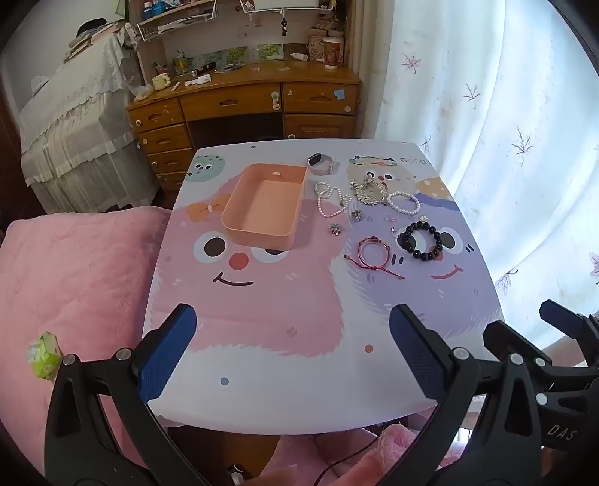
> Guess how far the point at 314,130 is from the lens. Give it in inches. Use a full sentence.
Judging by eye, the point at 314,130 is 40.5 inches from the camera.
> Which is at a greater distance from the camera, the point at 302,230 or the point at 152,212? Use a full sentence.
Of the pair the point at 302,230 and the point at 152,212, the one farther out is the point at 152,212.
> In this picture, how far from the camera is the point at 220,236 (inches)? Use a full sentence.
Judging by eye, the point at 220,236 is 16.8 inches from the camera.
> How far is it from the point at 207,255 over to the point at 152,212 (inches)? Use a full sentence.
The segment joining the point at 207,255 and the point at 152,212 has a length of 17.3 inches.
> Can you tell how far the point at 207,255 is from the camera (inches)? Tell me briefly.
The point at 207,255 is at a depth of 15.8 inches.
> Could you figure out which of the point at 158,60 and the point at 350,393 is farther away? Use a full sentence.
Of the point at 158,60 and the point at 350,393, the one sitting further away is the point at 158,60.
